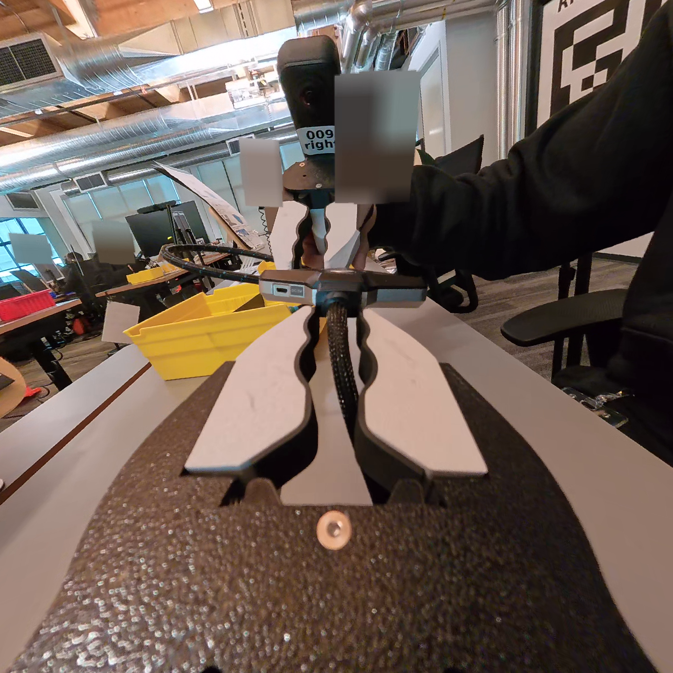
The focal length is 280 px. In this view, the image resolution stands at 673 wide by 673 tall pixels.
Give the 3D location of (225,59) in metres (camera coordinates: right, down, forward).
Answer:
(-1.163, -2.917, 2.969)

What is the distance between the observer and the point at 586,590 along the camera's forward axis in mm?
45

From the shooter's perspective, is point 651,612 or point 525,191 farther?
point 525,191

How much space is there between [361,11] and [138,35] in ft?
6.888

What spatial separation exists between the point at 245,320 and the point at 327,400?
0.542ft

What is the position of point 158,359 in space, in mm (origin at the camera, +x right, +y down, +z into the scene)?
(-293, 38, 465)

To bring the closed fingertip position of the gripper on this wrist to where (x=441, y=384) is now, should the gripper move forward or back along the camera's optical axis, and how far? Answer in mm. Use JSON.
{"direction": "back", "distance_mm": 59}

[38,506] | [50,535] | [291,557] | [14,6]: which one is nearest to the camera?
[291,557]

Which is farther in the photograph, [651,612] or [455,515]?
[651,612]

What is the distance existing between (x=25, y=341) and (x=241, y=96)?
5.093 meters

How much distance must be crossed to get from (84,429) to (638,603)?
0.568m

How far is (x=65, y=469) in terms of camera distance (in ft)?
1.076

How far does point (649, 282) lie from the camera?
0.896 ft

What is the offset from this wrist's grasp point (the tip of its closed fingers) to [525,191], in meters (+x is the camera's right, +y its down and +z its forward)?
(0.233, -0.168, 0.205)

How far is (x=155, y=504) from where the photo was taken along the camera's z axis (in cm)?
5.6

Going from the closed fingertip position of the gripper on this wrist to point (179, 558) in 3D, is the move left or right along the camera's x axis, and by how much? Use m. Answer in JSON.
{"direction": "left", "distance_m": 0.025}

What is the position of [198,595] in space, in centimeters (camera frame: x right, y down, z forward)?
(-2.0, 3.8, 4.2)

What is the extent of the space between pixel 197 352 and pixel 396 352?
0.420 meters

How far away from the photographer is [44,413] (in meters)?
0.480

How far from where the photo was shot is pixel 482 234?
1.183 ft

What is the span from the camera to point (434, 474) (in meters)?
0.062

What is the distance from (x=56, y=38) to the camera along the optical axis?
3067mm

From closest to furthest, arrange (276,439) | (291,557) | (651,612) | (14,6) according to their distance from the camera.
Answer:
(291,557) < (276,439) < (651,612) < (14,6)

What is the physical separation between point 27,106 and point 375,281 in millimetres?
4767

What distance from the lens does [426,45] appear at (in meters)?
3.530

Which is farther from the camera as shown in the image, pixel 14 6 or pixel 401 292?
pixel 14 6

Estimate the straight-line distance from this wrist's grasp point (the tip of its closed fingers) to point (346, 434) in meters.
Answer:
0.173
